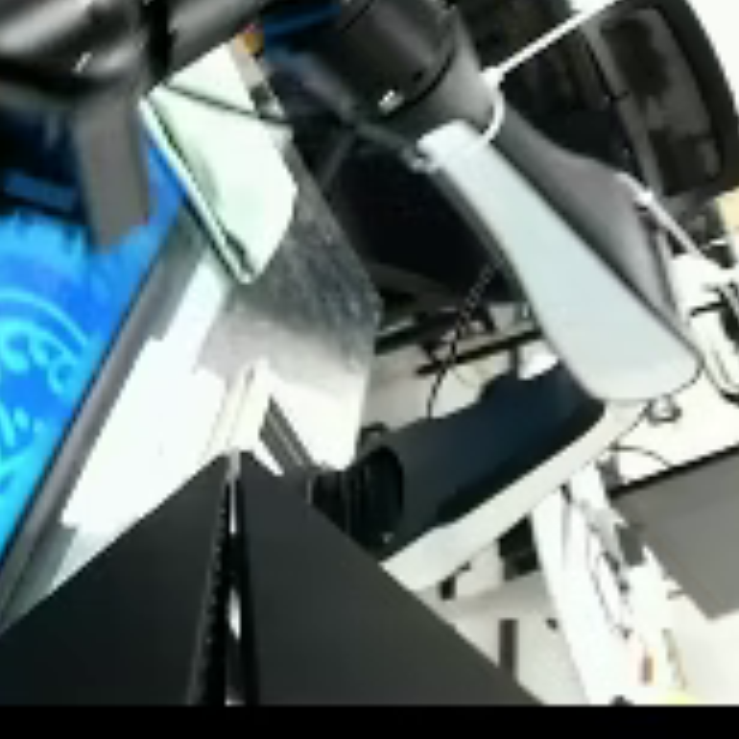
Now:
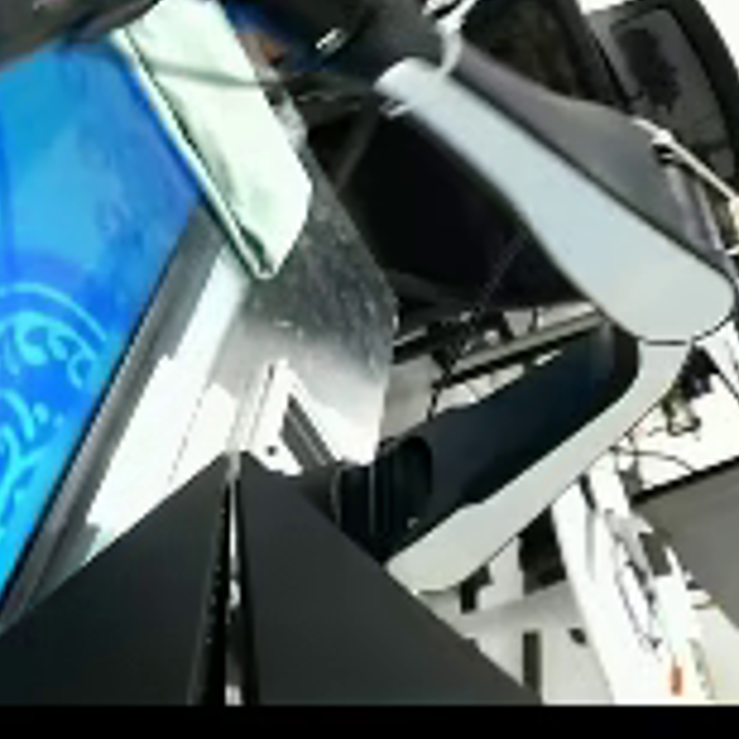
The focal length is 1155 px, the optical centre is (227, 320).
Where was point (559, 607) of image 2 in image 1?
[534, 596]
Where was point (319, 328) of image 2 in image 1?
[300, 329]
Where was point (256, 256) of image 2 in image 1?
[239, 260]
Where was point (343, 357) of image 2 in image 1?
[323, 357]
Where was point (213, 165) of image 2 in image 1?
[198, 170]
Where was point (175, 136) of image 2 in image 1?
[160, 142]
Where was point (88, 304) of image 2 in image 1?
[70, 311]
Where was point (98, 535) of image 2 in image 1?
[74, 538]
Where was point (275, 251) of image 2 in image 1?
[259, 254]
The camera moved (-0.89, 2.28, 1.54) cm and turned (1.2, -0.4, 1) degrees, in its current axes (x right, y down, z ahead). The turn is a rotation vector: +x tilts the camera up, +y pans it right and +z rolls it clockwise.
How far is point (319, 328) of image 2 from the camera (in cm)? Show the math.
Match in image 1: (300, 329)
Lens distortion: small
Without the rotation = (300, 329) rotated by (-1.2, 0.4, -1) degrees = (308, 352)
Parallax in y = 352 - 328 = 24 px
Pixels from centre = 352 - 320 = 32 px
Depth = (focal length * move down - pixels from centre * move ahead) / parallax = (1155 * 2.28 - 32 * 1.54) / 24 = (2633.4 - 49.28) / 24 = 2584.12 / 24 = 107.7 cm
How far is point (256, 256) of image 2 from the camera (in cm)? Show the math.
Match in image 1: (239, 260)
Lens distortion: small
Without the rotation = (239, 260) rotated by (-1.2, 0.4, -1) degrees = (246, 284)
Parallax in y = 284 - 256 = 28 px
Pixels from centre = 284 - 320 = -36 px
Depth = (focal length * move down - pixels from centre * move ahead) / parallax = (1155 * 2.28 - (-36) * 1.54) / 28 = (2633.4 - (-55.44)) / 28 = 2688.84 / 28 = 96.0 cm
